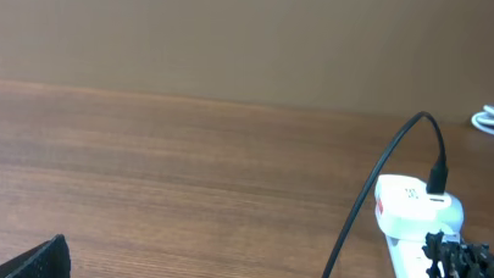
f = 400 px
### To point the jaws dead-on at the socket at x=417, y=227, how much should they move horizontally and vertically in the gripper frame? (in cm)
13.0 right, then 15.1 down

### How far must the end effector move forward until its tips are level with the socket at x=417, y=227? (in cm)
19.1

